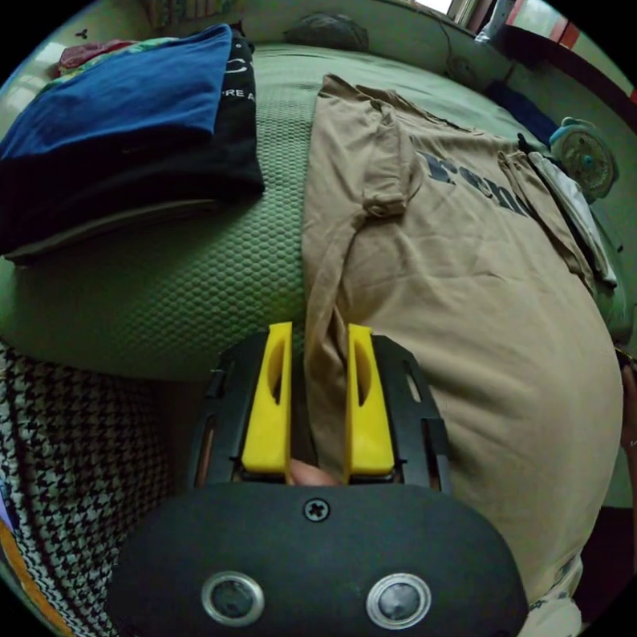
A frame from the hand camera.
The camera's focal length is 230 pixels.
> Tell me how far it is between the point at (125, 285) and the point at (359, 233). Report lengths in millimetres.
273
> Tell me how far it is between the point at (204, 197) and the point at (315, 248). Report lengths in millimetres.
137
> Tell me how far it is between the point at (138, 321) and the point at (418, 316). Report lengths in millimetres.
299
